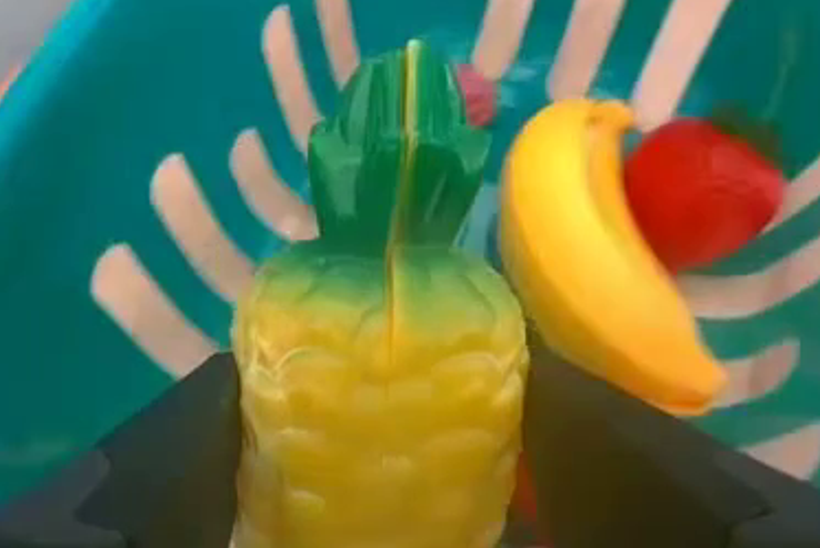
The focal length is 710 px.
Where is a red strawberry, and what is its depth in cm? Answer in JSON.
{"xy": [702, 185], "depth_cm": 17.4}
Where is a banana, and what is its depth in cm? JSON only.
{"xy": [588, 271], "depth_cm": 16.1}
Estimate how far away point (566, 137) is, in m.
0.178
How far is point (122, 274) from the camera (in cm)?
15.5
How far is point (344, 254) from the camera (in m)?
0.098
